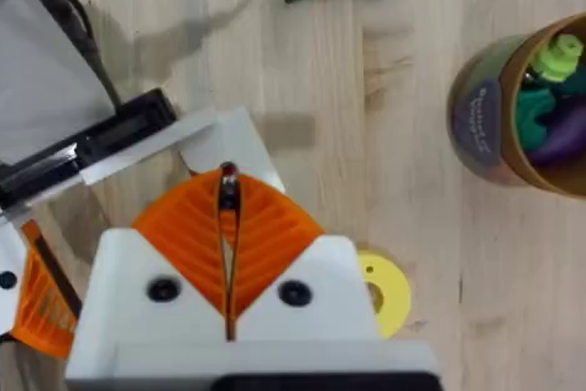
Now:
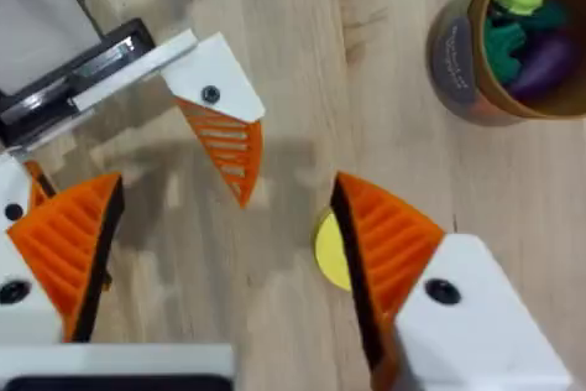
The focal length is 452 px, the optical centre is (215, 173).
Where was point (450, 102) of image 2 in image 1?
[468, 159]
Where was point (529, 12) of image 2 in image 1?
[562, 80]
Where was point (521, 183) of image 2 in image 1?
[531, 246]
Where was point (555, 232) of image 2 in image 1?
[561, 298]
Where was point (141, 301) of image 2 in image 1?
hidden
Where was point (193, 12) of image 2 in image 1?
[209, 47]
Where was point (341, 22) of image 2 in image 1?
[363, 67]
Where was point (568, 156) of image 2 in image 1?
[582, 222]
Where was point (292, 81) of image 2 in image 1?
[306, 124]
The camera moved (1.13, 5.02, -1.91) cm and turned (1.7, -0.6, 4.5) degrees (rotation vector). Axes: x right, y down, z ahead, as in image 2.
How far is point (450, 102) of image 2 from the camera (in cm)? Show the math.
Match in image 1: (468, 159)
Lens distortion: small
Corrected for the turn = (468, 159) rotated by (-1.7, 0.6, -4.5) degrees = (473, 152)
Shift in y = 152 - 102 = 50 px
Pixels from centre = 152 - 173 = -21 px
Depth = (focal length * move down - pixels from centre * move ahead) / shift = (452 * 5.02 - (-21) * (-1.91)) / 50 = (2269.04 - 40.11) / 50 = 2228.93 / 50 = 44.6 cm
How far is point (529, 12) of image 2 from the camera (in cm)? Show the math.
Match in image 1: (562, 80)
Lens distortion: small
Corrected for the turn = (562, 80) rotated by (-1.7, 0.6, -4.5) degrees = (559, 66)
Shift in y = 66 - 12 = 54 px
Pixels from centre = 66 - 173 = -107 px
Depth = (focal length * move down - pixels from centre * move ahead) / shift = (452 * 5.02 - (-107) * (-1.91)) / 54 = (2269.04 - 204.37) / 54 = 2064.67 / 54 = 38.2 cm
